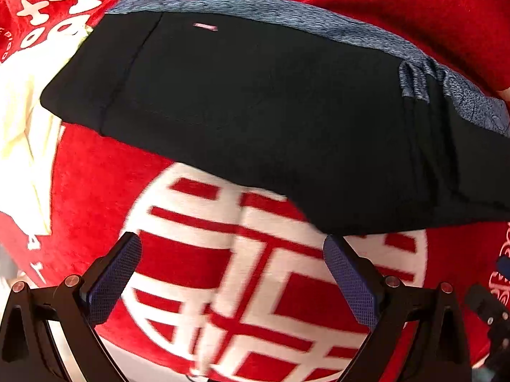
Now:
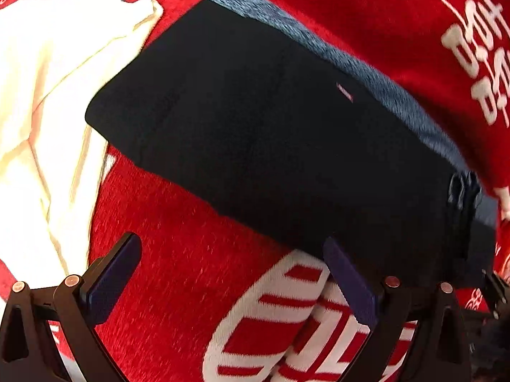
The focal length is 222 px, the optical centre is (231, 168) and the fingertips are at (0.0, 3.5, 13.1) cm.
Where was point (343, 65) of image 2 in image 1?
[195, 7]
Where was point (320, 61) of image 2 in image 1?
[174, 14]
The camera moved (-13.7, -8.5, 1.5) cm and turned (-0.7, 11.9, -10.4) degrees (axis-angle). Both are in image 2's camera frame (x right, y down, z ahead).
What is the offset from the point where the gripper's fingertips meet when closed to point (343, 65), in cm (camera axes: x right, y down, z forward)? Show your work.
Match in image 1: (195, 7)
Lens distortion: too large to triangulate
Depth ≈ 16.3 cm
Right of the camera ≈ 10.0 cm
Down from the camera ≈ -9.2 cm
Offset = (right, down, depth) - fingertips = (10.0, -9.2, 16.3) - (0.0, 3.5, 13.1) = (10.0, -12.7, 3.2) cm
Between the fingers? no
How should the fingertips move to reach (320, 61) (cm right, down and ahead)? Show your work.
Match in image 1: (174, 14)
Lens distortion: too large to triangulate
Depth ≈ 16.2 cm
Right of the camera ≈ 7.6 cm
Down from the camera ≈ -9.2 cm
Offset = (right, down, depth) - fingertips = (7.6, -9.2, 16.2) - (0.0, 3.5, 13.1) = (7.6, -12.7, 3.1) cm
Between the fingers? no
